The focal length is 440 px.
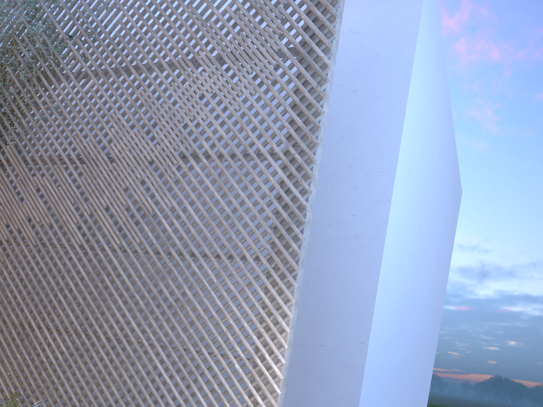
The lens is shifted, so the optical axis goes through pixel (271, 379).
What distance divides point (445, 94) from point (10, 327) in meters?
5.59

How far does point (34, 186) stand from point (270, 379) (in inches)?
116

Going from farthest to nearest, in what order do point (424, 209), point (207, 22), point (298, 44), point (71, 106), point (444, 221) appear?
point (444, 221), point (424, 209), point (71, 106), point (207, 22), point (298, 44)

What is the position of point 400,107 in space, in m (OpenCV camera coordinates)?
(1.13, -2.39, 3.85)

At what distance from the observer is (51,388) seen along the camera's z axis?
154 inches

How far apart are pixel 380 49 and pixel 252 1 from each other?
1314mm

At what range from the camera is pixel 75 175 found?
152 inches

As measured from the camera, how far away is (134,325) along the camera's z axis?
3.61 meters

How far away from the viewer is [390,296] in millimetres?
4343

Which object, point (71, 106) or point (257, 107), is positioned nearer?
point (257, 107)

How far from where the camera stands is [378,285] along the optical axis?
3889mm

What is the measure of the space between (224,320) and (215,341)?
0.18 metres

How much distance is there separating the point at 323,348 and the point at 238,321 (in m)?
1.06

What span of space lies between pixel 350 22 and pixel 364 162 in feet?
4.51

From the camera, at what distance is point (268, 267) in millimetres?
3200

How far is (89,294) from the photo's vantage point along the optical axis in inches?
150

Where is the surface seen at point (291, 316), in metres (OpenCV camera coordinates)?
(0.15, -0.45, 3.14)

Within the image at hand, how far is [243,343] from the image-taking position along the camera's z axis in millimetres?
3336

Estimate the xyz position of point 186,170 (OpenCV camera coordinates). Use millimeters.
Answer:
(-670, -1647, 3454)

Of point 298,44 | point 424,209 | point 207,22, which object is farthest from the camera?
point 424,209

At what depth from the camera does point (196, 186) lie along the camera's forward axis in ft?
11.2

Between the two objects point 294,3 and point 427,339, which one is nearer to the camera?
point 294,3
